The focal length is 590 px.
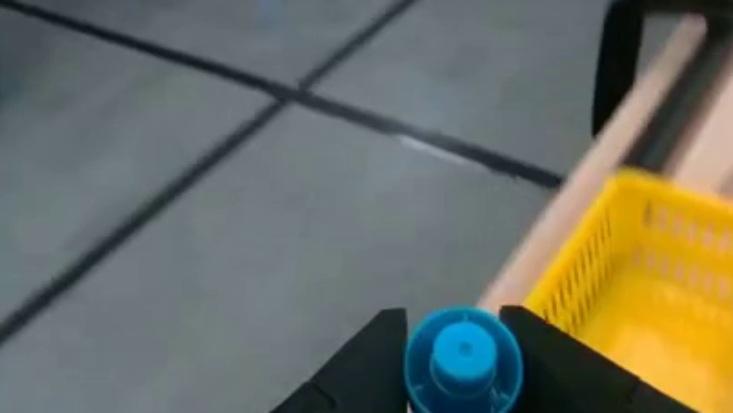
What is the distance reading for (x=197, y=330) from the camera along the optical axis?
1.443m

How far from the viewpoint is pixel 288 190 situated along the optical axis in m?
1.750

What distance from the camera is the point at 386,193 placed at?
1.652 m

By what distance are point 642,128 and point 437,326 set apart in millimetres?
313

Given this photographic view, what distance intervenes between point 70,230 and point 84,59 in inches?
44.37

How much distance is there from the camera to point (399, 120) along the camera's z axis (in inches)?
73.81

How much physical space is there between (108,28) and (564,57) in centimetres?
207.1

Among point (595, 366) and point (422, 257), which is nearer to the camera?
point (595, 366)

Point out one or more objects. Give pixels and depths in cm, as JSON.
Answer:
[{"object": "blue-capped marker", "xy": [453, 402], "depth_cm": 8.4}]

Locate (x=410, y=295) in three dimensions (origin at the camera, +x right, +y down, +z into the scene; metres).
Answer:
(0.106, 0.212, 1.391)

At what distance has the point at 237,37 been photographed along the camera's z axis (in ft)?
8.222

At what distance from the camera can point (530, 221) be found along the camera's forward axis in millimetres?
1472

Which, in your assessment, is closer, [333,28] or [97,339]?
[97,339]

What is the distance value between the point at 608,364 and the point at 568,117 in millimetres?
1771

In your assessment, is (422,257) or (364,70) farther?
(364,70)

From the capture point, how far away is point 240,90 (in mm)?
2203

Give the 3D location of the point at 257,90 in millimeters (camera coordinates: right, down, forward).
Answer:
(-390, -419, 2181)

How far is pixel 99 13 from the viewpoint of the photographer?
296.4 centimetres
